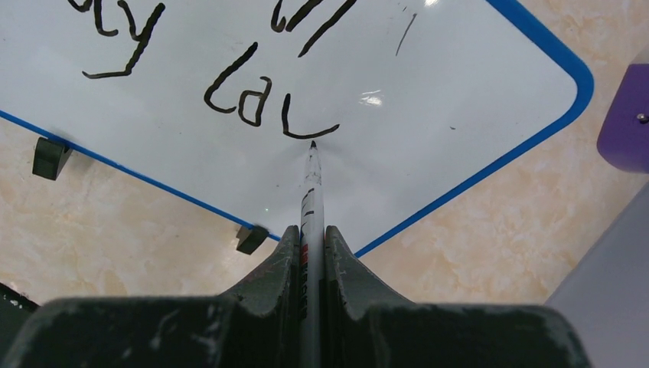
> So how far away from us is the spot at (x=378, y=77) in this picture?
about 14.5 cm
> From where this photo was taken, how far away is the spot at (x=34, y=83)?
about 18.0 cm
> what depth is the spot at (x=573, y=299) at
about 40.4 cm
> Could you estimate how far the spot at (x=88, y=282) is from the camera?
about 25.4 cm
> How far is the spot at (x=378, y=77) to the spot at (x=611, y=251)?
about 44.6 cm
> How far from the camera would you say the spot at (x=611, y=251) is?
about 40.9 cm
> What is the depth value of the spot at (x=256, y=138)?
about 18.6 cm
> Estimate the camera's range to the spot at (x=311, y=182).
about 15.4 cm
